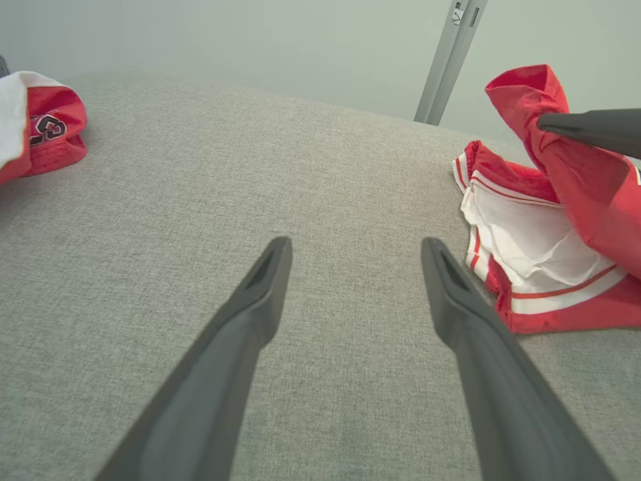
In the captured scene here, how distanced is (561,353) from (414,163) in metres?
0.217

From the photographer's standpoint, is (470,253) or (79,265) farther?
(470,253)

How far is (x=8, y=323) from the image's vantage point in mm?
180

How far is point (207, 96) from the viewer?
1.303ft

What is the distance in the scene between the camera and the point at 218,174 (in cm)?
28.1

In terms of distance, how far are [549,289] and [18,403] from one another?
11.94 inches

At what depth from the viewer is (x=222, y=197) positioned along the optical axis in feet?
0.857

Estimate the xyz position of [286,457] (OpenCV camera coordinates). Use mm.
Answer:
(-16, 104, 159)

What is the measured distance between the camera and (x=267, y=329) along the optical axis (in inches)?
3.43

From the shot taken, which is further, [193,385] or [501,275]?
[501,275]

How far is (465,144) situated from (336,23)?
16.68 inches

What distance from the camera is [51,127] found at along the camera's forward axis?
266 mm

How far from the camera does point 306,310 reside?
0.204m

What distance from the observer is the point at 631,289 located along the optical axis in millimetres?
218

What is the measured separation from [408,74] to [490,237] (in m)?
0.586

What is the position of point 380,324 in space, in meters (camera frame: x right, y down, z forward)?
(0.038, 0.052, 0.203)

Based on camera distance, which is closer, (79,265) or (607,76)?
(79,265)

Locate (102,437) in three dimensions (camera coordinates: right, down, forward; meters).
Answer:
(-0.100, 0.091, 0.156)

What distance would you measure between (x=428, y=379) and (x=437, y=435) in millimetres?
29

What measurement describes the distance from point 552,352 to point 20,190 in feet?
1.275

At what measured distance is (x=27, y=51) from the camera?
0.746m

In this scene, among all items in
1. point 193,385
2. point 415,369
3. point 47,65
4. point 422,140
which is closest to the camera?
point 193,385

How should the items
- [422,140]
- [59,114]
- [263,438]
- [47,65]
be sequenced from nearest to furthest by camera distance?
[263,438] → [59,114] → [422,140] → [47,65]
